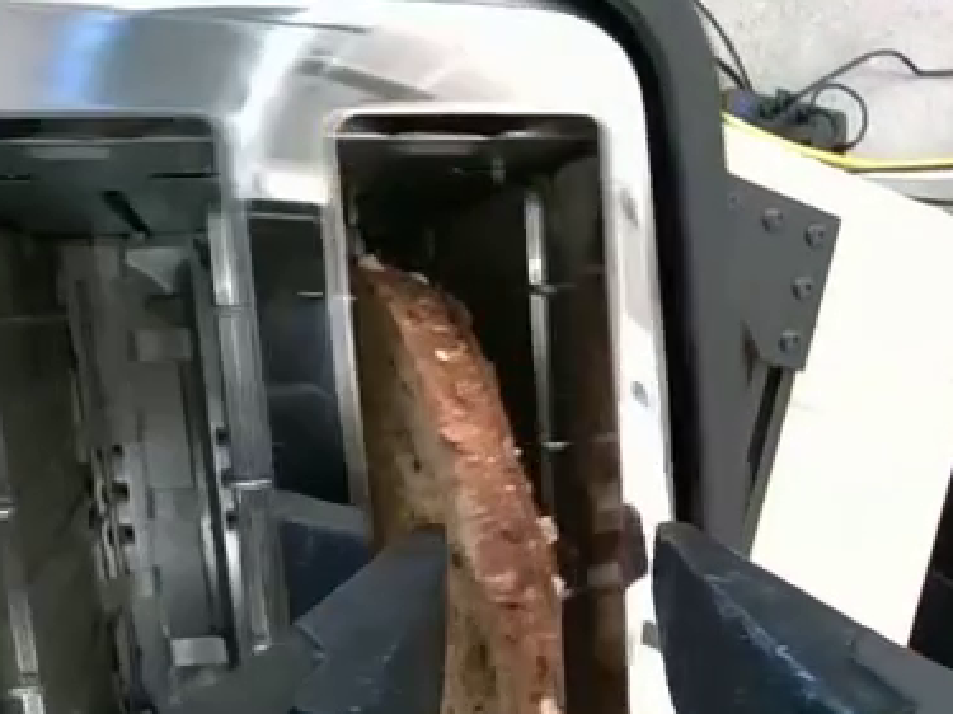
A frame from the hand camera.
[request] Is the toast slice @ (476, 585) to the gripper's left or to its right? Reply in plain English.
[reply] Left, judging by the image.
